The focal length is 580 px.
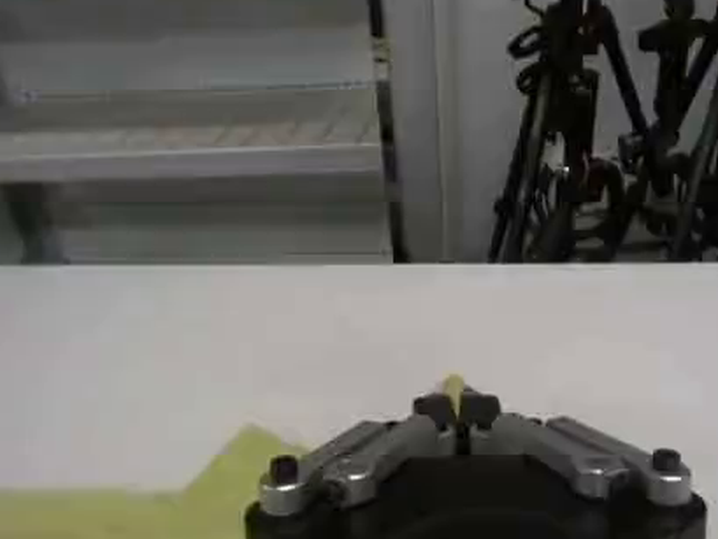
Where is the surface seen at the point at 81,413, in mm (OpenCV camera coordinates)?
(-135, 71, 306)

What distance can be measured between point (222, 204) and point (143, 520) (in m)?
1.117

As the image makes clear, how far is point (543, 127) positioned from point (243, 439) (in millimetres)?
718

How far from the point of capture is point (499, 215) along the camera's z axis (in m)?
1.191

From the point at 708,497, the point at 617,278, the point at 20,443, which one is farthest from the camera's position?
the point at 617,278

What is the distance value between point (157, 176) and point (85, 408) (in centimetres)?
65.5

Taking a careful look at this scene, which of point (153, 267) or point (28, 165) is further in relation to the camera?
point (28, 165)

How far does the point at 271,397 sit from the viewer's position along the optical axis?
0.296 metres

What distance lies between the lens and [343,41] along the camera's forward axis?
1.132m

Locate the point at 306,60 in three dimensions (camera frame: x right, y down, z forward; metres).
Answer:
(-0.098, -0.406, 1.166)

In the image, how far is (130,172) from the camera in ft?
3.027

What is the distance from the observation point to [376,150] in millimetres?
803

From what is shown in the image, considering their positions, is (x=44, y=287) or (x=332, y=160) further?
(x=332, y=160)

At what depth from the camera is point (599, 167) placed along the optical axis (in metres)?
0.815

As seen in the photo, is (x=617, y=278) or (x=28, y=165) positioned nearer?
(x=617, y=278)

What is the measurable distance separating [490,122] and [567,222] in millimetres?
468

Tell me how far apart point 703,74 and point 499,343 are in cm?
79.3

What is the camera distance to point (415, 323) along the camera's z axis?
33.3cm

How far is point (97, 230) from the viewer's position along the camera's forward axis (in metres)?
1.415

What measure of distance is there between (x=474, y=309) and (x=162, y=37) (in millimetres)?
1089

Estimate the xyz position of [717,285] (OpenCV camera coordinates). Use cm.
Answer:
(21.4, 0.9, 32.1)

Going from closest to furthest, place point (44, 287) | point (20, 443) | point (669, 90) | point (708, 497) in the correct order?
point (708, 497) < point (20, 443) < point (44, 287) < point (669, 90)

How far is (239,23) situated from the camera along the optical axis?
1.162 m
